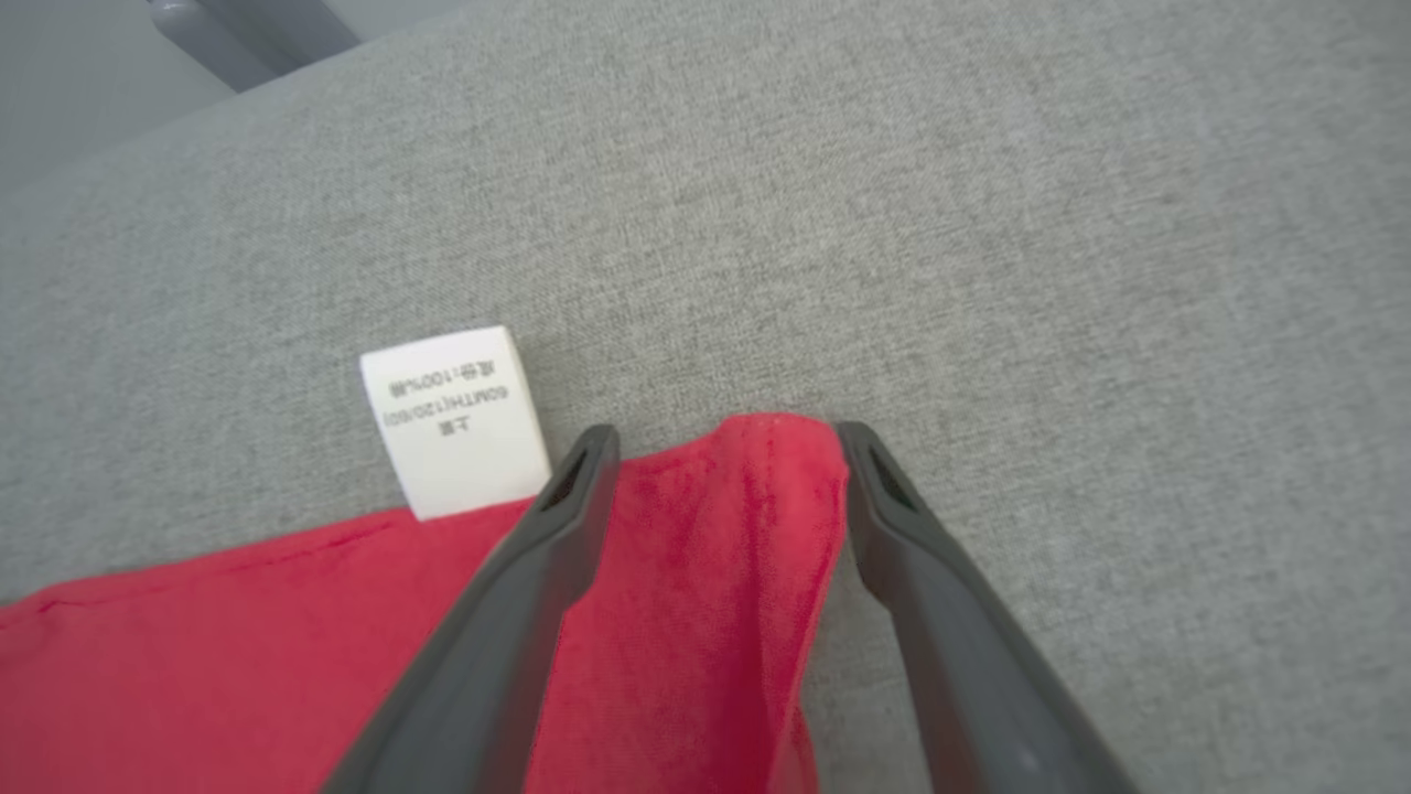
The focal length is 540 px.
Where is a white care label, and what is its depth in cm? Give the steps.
Location: (448, 389)
Opposite edges: (384, 440), (531, 404)
Size in pixels = √((531 - 384)² + (440 - 404)²) = 151 px
Real size ≈ 2.6 cm
Distance = focal length · real size / size in pixels = 540 · 2.6 / 151 = 9.3 cm
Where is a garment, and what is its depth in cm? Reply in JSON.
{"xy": [198, 674], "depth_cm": 10.2}
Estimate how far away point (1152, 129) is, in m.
0.109
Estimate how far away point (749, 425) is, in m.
0.094
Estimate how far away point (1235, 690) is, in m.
0.087
